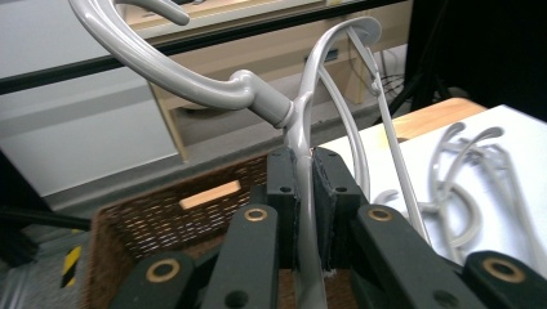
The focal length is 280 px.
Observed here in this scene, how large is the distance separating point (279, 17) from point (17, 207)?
1227 mm

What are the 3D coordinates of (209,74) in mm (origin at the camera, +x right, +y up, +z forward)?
(-317, 397, 1376)

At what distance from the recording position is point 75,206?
135.6 centimetres

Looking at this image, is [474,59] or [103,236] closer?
[103,236]

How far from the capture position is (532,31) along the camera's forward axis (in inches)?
40.58

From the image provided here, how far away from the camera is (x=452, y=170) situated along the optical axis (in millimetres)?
450

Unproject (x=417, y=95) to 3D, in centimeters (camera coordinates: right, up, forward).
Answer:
(78.3, 32.1, 152.2)

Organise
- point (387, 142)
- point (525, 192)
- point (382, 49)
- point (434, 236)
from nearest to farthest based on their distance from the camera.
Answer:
point (434, 236), point (525, 192), point (387, 142), point (382, 49)

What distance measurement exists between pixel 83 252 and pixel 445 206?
1.300 m

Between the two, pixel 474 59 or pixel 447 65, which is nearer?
pixel 474 59

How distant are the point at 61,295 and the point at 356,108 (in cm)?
173.8

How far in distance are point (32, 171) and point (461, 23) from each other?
2.044 m

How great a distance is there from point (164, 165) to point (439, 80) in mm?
1505

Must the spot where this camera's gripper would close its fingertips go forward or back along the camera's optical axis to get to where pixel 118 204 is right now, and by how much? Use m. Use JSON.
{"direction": "forward", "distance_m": 0.219}

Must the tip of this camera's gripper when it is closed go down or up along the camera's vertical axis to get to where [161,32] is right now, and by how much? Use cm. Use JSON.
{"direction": "up", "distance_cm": 50.9}

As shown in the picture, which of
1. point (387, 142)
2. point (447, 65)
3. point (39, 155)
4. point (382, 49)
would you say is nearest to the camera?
point (387, 142)

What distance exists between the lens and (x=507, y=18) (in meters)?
1.098

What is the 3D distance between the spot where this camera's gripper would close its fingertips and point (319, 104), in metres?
1.834

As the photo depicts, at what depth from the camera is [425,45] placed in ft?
4.463

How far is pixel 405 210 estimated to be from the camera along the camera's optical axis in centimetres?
42.3

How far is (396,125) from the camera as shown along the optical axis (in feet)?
2.047

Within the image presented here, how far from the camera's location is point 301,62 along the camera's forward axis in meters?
1.529

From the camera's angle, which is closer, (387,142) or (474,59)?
(387,142)

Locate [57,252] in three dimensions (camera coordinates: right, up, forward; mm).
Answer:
(-891, -406, 1141)

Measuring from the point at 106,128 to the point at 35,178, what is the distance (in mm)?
392

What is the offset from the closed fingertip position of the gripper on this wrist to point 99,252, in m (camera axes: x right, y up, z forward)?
(-0.195, -0.097, 0.182)

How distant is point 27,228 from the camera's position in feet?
4.093
